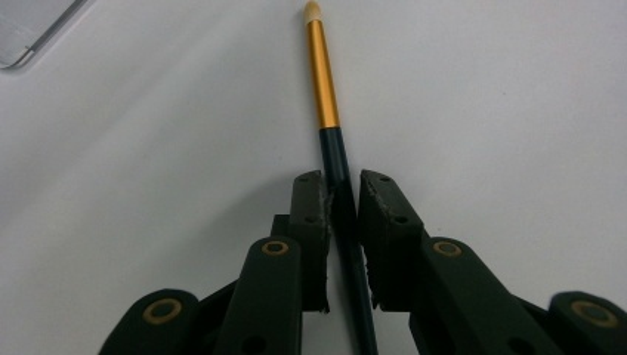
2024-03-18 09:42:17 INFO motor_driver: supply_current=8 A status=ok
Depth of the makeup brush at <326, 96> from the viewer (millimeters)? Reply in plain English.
109mm.
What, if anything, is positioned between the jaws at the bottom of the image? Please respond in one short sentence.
The dark handle of a slim brush is between the jaws.
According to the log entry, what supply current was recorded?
8 A
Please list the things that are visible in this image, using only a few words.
Brush, black gripper, clear plastic edge, white surface
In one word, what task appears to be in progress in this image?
Grasping
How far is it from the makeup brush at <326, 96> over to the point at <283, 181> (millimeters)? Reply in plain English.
Close to 33mm.
